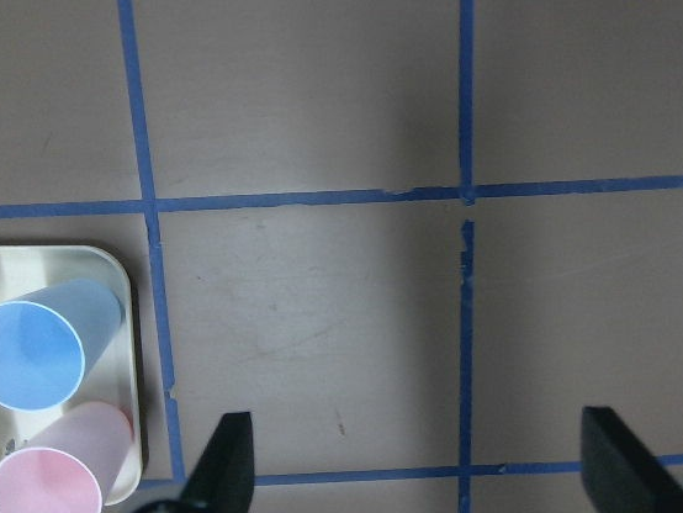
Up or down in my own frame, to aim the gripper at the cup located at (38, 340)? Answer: It's down in the gripper's frame.
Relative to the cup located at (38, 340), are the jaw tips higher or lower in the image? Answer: In the image, the jaw tips appear lower than the cup located at (38, 340).
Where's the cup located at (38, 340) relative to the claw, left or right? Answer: I'm going with left.
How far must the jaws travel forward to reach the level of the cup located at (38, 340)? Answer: Estimated 0.26 meters.
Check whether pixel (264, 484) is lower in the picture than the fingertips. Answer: Yes.
